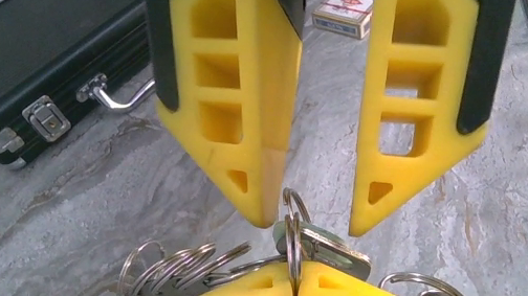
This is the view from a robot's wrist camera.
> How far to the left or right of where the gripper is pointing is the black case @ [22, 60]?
9.9 inches to the left.
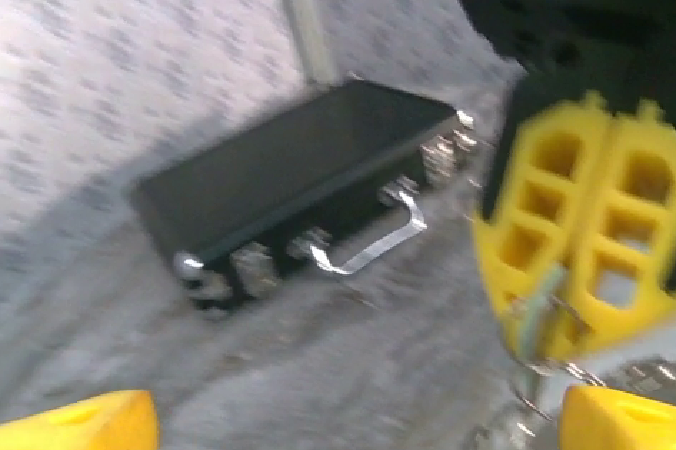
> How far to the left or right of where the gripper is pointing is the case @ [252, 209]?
3.3 inches to the left.
